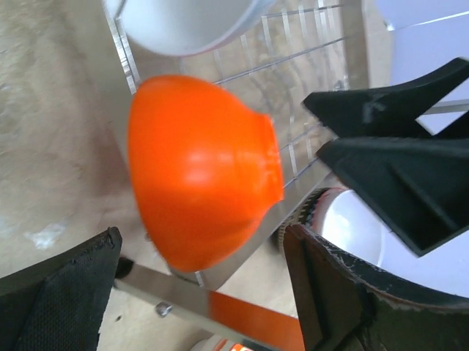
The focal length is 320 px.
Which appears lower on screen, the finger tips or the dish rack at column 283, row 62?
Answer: The finger tips.
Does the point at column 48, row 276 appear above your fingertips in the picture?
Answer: No.
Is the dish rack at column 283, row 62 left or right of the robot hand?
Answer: Right.
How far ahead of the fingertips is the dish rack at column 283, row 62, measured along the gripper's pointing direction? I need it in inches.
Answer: Approx. 12 inches.
